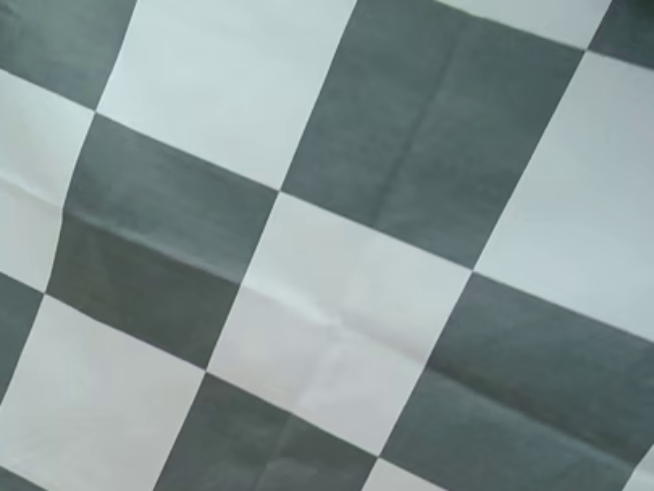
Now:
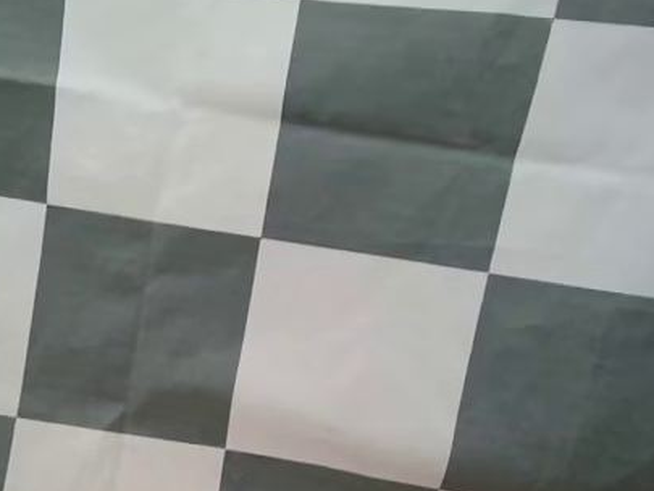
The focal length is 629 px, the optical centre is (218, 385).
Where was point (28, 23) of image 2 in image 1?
[232, 230]
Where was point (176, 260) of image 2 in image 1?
[300, 451]
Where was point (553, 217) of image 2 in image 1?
out of view
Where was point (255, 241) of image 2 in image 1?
[373, 458]
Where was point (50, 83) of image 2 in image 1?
[237, 280]
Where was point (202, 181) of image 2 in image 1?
[341, 394]
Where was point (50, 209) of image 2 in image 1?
[207, 376]
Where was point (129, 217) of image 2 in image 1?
[271, 403]
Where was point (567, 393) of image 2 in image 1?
out of view
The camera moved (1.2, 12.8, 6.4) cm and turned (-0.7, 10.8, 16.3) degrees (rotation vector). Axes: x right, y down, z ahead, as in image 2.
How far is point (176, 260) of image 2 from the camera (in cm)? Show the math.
In image 1: (300, 451)
Lens distortion: small
Corrected for the turn = (300, 451) rotated by (0.7, -10.8, -16.3) degrees = (196, 434)
Disparity in y = 434 - 260 = 174 px
Pixels from centre = 434 - 385 = 49 px
Depth = (focal length × move down - pixels from centre × move ahead) / disparity = (629 × 12.8 - 49 × 6.4) / 174 = (8051.2 - 313.6) / 174 = 7737.6 / 174 = 44.5 cm
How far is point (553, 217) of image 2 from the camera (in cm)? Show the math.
In image 1: out of view, so can't triangulate
Depth by eye ≈ 40.8 cm
